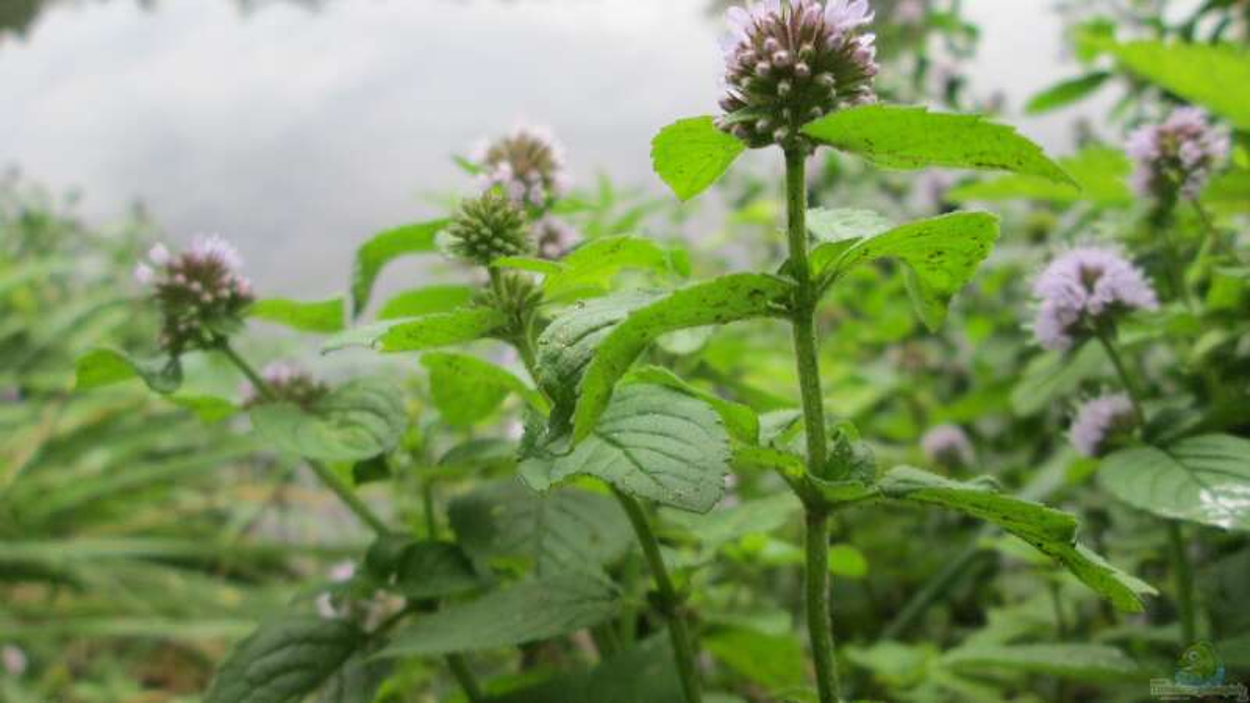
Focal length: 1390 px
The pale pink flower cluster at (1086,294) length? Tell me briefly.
Roughly 0.024 m.

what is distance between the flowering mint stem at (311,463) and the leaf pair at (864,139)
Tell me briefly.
Best guess: 0.127 m.

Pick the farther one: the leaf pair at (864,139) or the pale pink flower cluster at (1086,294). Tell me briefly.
I'd go with the pale pink flower cluster.

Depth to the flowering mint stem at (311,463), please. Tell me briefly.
That's 0.263 m.

